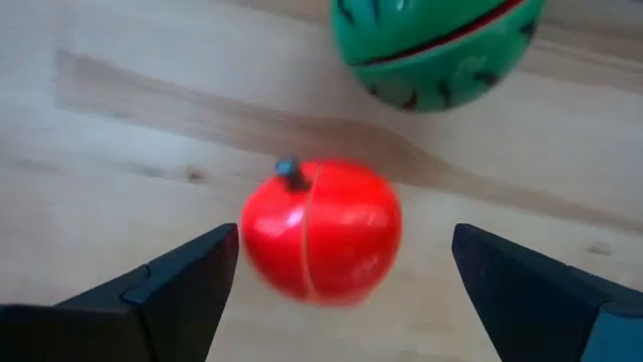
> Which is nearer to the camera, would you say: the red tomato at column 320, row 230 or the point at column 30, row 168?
The red tomato at column 320, row 230.
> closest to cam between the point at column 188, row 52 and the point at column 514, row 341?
The point at column 514, row 341.
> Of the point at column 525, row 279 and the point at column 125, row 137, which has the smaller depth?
The point at column 525, row 279.
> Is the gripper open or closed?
It's open.
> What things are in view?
A shiny red toy fruit with a dark stem and a round green object with dark marks and a red stripe are in view, along with two dark gripper fingers.
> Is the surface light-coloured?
Yes, it is.
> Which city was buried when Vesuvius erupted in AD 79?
Pompeii was buried by the eruption, as was nearby Herculaneum.
